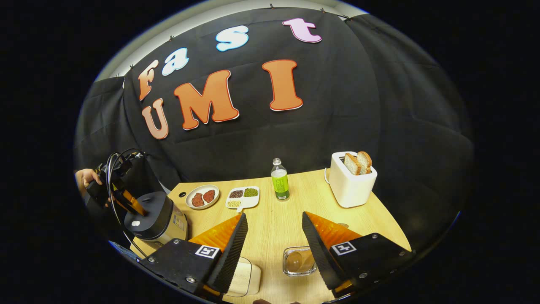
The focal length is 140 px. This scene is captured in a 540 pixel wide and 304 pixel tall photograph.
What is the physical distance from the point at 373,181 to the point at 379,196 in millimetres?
539

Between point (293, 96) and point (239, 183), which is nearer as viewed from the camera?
point (293, 96)

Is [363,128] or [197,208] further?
[363,128]

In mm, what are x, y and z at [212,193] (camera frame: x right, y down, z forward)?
(-311, 231, 656)

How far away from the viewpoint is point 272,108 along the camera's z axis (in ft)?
2.097

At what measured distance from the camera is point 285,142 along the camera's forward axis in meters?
0.720

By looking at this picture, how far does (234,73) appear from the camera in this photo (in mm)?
549

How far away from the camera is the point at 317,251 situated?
0.254ft

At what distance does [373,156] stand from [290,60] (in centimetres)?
82.3

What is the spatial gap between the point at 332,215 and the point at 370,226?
156 mm

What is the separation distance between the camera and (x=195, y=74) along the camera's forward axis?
1.698ft

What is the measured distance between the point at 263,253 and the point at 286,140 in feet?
1.945

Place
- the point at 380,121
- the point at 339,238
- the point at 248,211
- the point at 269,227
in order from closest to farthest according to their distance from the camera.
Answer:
the point at 339,238 → the point at 269,227 → the point at 248,211 → the point at 380,121

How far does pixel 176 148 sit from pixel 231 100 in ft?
1.634

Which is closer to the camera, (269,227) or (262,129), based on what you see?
(269,227)

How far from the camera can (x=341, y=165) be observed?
1.454ft

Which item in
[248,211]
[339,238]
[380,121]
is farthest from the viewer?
[380,121]

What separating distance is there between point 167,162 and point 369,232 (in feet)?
4.071

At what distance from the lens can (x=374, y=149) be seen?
69.5 centimetres

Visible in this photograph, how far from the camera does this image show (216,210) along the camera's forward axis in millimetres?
545

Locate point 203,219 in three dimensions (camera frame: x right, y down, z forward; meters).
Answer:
(-0.298, 0.323, 0.484)

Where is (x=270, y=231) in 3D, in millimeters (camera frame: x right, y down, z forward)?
(0, 295, 401)

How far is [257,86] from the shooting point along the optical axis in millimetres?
590
